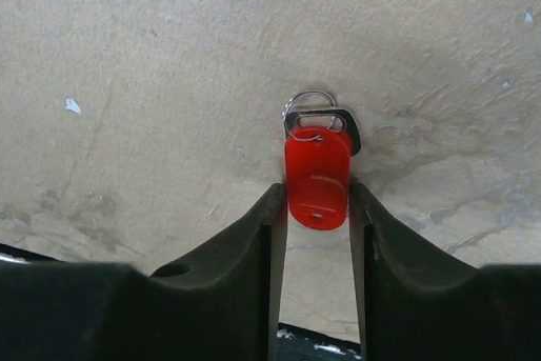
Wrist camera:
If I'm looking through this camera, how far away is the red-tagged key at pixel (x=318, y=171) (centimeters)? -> 13.9 centimetres
